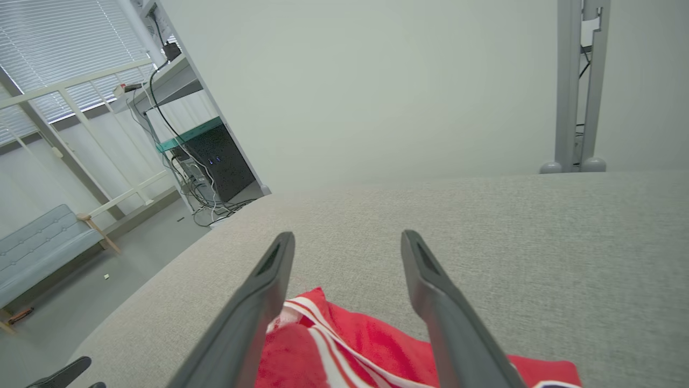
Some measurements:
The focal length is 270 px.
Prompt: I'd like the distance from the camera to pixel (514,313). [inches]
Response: 7in.

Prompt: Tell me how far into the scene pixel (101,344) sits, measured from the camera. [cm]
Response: 36cm.

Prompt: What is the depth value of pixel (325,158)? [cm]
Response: 85cm.

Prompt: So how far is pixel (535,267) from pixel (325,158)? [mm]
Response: 711mm.

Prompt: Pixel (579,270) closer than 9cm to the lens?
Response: No.

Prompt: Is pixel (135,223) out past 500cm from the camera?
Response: No.

